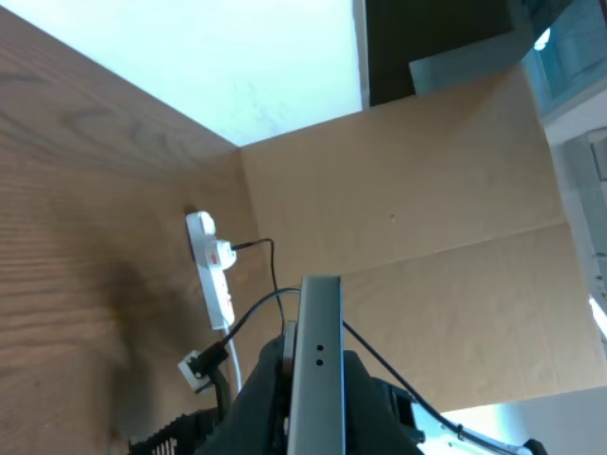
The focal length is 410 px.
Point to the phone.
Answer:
[320,360]

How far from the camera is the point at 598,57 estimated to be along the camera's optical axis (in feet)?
9.012

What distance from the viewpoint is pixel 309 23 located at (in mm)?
609

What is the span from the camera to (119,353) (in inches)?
18.52

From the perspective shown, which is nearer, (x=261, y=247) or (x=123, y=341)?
(x=123, y=341)

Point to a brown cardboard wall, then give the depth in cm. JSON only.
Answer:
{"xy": [410, 215], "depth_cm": 108.1}

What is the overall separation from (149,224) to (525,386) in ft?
3.146

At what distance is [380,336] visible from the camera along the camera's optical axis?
1092 mm

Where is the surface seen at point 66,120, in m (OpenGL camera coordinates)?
(-0.276, 0.124, -0.480)

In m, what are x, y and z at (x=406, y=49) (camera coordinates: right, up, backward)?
(0.260, 0.448, -1.028)

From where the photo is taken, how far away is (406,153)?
1.083 meters

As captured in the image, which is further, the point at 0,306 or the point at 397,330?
the point at 397,330

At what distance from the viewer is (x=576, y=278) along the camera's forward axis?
0.985 m

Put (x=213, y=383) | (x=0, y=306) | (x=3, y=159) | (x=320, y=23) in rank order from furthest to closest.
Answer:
(x=320, y=23), (x=213, y=383), (x=3, y=159), (x=0, y=306)

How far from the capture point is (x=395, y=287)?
1089mm

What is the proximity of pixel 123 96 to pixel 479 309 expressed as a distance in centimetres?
92.5

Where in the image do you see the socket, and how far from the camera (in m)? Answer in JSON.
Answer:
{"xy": [210, 267], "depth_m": 0.708}

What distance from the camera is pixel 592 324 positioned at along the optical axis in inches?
38.40

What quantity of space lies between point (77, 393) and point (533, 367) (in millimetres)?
1010

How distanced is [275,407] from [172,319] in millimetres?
571
